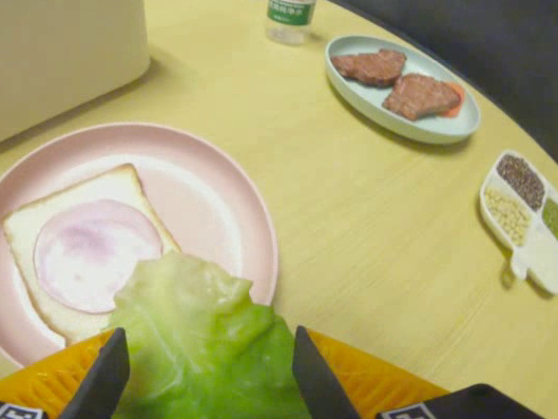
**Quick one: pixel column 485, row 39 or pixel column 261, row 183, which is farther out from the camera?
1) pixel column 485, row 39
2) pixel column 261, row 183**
1

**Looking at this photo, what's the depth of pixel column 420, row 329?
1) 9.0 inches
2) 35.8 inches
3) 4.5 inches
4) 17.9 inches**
1

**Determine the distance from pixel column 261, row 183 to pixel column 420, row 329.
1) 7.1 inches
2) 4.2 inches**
1

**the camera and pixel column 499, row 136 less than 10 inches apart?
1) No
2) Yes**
1

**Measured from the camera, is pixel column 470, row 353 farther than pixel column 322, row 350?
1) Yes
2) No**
1

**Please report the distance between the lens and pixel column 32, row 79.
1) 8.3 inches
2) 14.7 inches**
1

